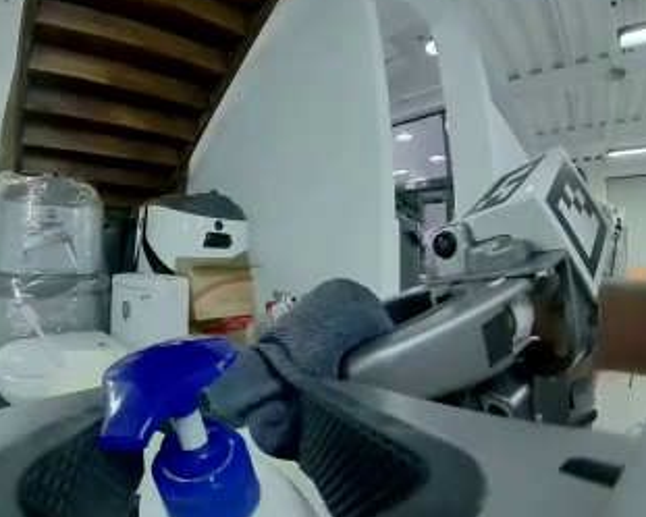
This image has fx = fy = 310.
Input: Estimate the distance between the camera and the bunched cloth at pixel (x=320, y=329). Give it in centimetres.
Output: 13
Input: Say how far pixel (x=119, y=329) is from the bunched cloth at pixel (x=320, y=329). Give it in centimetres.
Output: 121
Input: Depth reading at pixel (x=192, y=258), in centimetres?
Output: 129
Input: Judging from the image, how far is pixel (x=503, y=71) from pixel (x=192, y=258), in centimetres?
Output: 326
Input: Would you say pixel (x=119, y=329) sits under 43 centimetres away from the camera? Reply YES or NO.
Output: NO
